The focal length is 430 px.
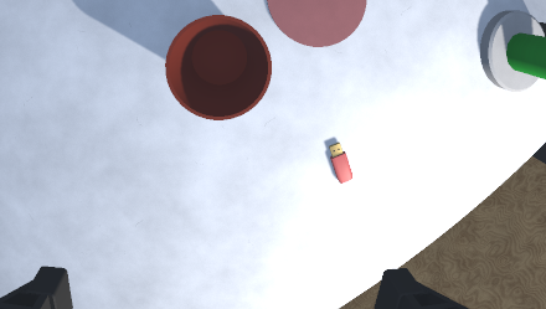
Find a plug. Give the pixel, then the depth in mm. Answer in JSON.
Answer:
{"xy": [340, 163], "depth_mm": 446}

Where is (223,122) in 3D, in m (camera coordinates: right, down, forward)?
(-0.049, -0.032, 0.428)

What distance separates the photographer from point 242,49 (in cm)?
40.2

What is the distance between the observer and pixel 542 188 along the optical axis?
64.7 cm

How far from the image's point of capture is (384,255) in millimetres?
504

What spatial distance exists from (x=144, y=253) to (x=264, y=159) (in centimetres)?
17.7

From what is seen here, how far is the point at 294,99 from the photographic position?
428 mm

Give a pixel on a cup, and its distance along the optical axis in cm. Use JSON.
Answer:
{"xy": [219, 67], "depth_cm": 40.5}

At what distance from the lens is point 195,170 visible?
0.442 m

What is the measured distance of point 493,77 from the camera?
1.409ft

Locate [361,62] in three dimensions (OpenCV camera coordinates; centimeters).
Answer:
(9.1, -9.1, 42.3)

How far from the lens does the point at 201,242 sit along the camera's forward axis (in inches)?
18.55

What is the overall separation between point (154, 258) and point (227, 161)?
0.147m

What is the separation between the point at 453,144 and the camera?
18.34 inches

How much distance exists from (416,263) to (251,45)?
549 millimetres
